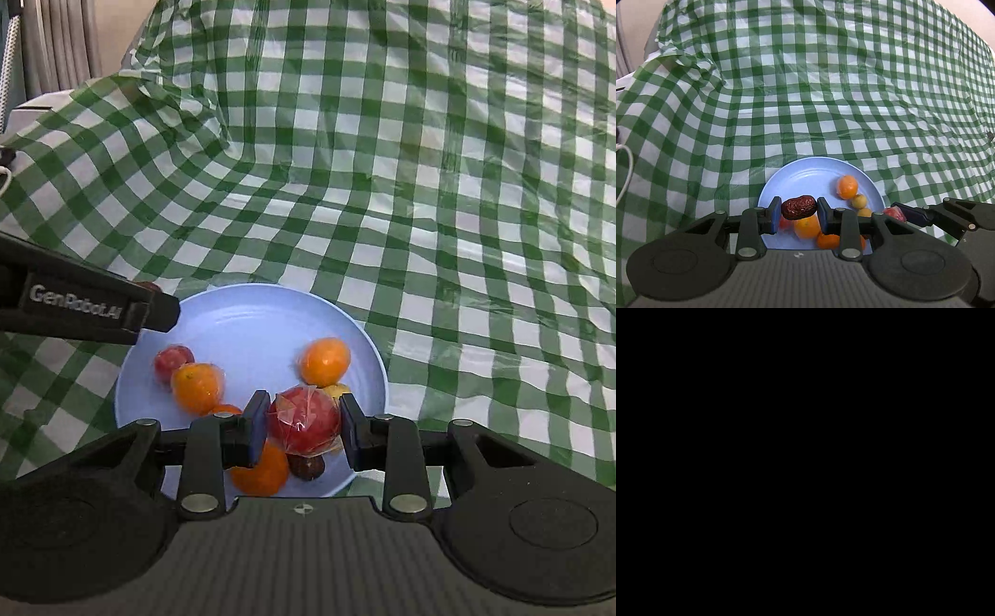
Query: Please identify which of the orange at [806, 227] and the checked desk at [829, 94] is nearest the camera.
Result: orange
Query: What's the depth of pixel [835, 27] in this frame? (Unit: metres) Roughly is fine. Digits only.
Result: 0.39
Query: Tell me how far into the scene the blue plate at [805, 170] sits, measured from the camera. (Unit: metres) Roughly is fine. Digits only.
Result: 0.31
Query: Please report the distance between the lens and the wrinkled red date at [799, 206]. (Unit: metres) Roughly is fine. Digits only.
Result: 0.14
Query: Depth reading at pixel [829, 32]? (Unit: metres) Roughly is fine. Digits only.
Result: 0.40
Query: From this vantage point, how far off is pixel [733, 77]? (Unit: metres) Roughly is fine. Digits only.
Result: 0.42
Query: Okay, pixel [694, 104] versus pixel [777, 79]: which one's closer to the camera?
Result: pixel [694, 104]
